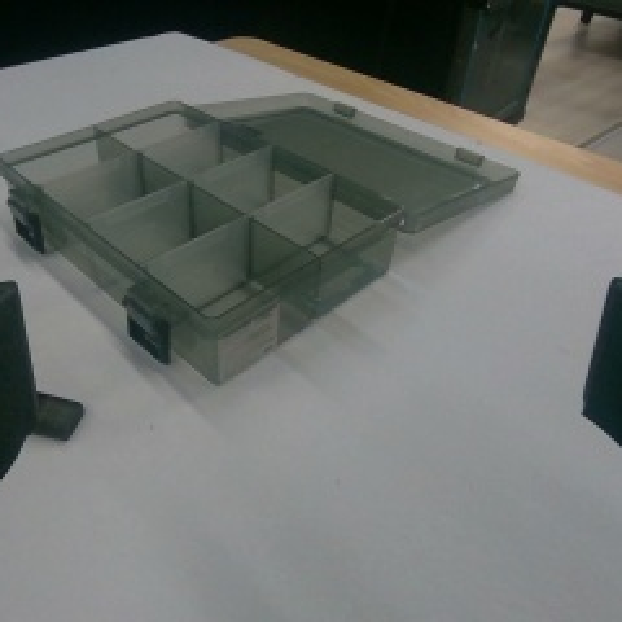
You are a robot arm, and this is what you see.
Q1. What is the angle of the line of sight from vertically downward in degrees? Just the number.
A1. 49

